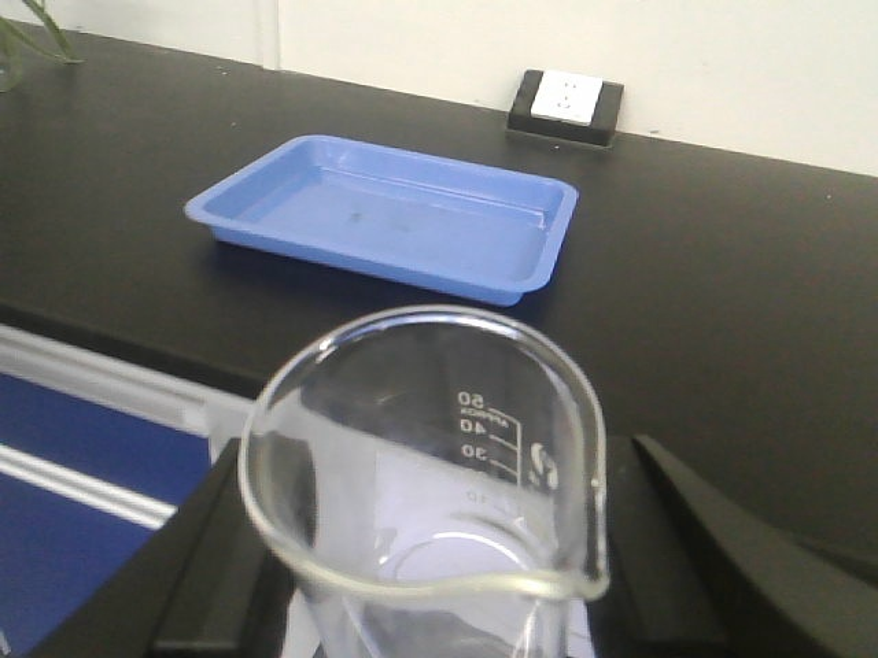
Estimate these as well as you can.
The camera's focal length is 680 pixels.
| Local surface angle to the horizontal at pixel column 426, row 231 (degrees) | 1 |
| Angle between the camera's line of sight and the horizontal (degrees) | 34 |
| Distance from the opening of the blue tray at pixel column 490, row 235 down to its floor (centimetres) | 2.9 |
